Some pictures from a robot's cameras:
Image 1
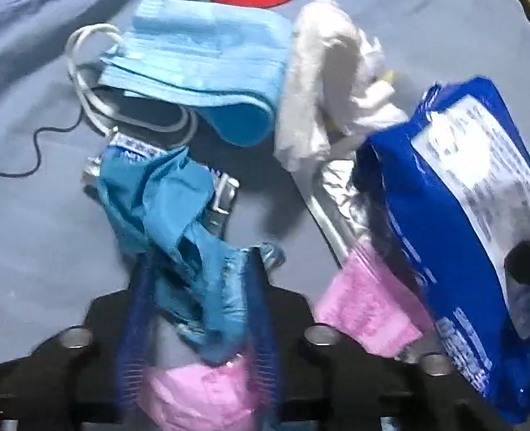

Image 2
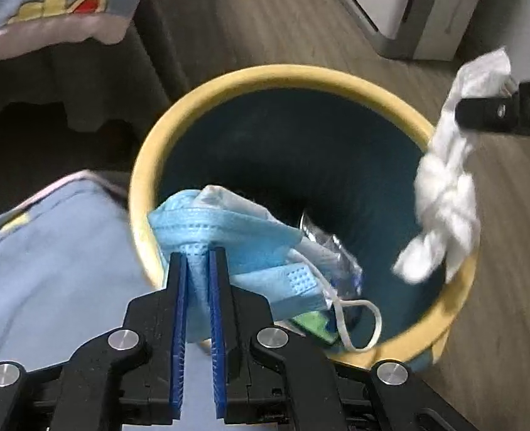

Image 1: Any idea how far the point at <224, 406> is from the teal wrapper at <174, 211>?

6.8 cm

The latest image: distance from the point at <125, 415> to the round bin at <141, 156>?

21.7 cm

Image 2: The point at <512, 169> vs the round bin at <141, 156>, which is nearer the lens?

The round bin at <141, 156>

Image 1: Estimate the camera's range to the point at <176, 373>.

13.4 cm

